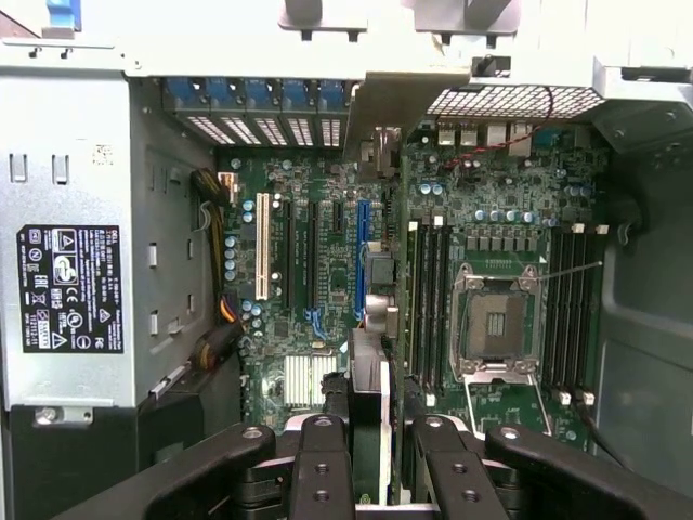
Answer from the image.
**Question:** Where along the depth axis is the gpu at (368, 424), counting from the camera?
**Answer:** 122 mm

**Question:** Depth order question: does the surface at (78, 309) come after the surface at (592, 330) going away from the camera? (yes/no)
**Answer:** No

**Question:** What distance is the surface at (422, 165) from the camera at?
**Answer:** 352 mm

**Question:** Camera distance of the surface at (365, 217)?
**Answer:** 351 mm

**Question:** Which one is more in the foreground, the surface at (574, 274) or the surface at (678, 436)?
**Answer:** The surface at (678, 436)

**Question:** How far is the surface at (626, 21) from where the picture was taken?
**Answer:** 366 mm

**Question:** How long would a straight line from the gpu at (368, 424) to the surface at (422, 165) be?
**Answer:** 269 mm

